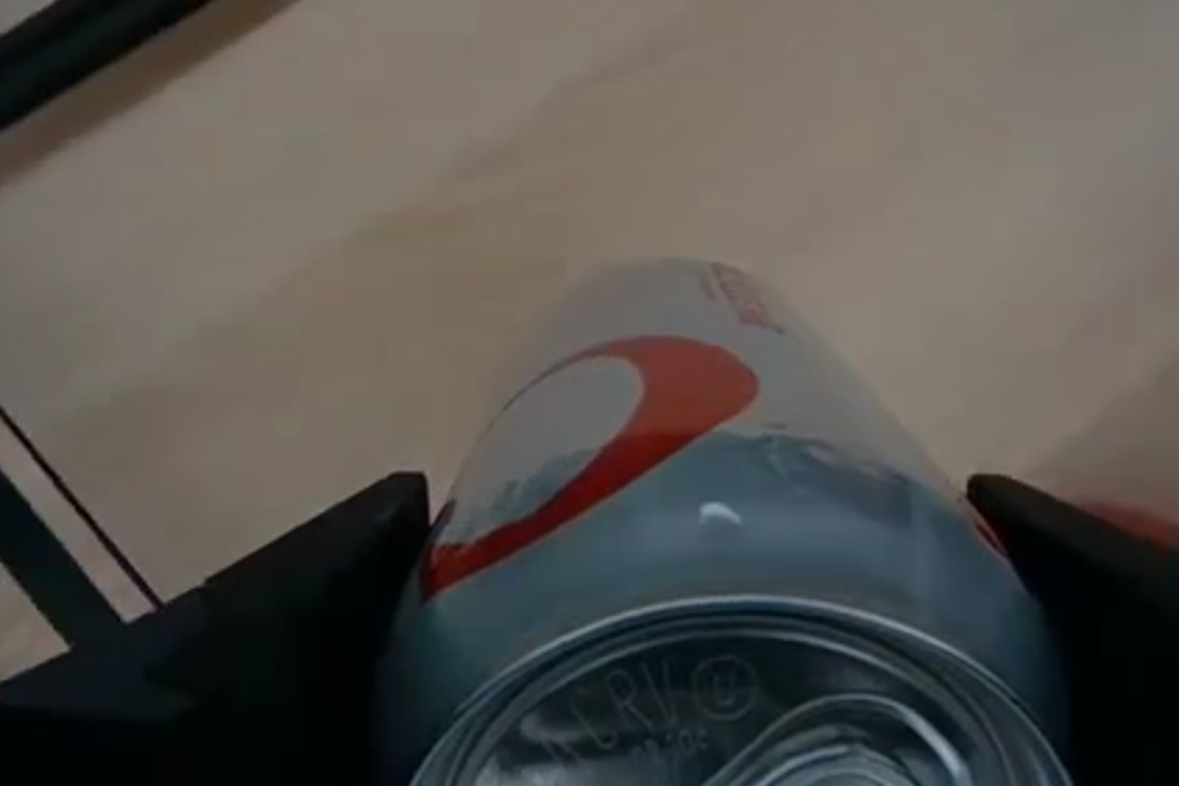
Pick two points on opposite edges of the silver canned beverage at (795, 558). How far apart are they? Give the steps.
Physical size ≈ 5.1 cm
Endpoints: (425, 558), (1002, 558)
Apparent size = 1002 - 425 = 577 px
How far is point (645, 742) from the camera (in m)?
0.071
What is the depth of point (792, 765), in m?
0.071
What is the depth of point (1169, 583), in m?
0.076
